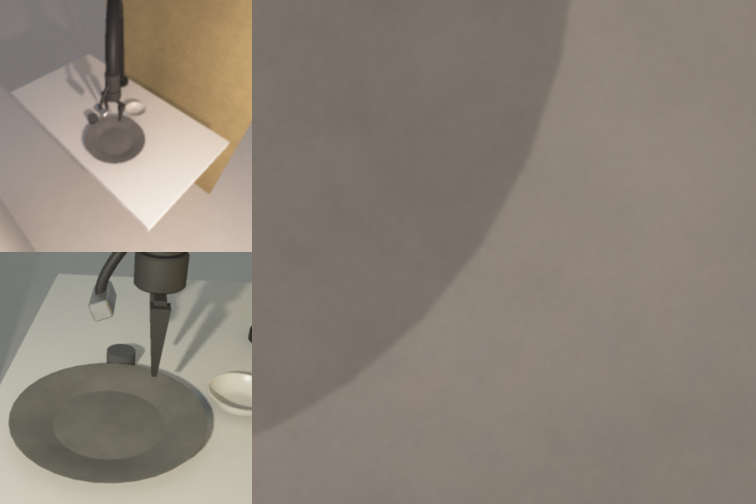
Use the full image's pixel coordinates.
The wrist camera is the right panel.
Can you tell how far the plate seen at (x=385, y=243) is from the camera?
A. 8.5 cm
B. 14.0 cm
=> B
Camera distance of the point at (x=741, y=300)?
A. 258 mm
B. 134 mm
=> B
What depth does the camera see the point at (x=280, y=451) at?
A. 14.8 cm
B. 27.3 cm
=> A
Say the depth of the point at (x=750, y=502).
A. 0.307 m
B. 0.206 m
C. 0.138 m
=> C
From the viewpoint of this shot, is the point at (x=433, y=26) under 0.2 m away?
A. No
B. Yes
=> B
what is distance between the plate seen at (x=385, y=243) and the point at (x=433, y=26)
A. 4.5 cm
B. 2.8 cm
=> B
